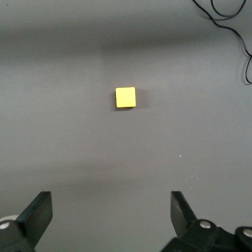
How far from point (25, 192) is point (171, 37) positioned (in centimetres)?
63.5

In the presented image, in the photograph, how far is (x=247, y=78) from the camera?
0.561 meters

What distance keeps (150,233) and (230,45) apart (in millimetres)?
592

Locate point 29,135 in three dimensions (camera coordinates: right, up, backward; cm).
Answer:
(-29.2, -2.8, -60.2)

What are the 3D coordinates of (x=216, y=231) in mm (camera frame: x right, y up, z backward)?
(45, -52, -100)

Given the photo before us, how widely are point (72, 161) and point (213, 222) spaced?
1.534ft

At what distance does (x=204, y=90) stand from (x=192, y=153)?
0.596 feet

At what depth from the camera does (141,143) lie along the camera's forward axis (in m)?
0.593

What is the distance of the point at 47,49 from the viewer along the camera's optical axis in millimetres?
569

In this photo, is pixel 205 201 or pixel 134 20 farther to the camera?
pixel 205 201

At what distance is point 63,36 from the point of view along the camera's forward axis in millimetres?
563

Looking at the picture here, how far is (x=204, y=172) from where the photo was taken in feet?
1.964

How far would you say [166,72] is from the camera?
567 mm

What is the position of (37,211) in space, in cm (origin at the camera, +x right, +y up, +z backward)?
(-5.6, -5.4, -12.6)

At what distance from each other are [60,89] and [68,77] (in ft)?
0.137

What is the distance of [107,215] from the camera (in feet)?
2.054

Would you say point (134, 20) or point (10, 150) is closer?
point (134, 20)

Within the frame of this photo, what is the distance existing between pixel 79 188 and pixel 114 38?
0.454 meters

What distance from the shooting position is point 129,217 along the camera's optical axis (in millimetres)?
624

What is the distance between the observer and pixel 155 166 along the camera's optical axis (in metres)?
0.601
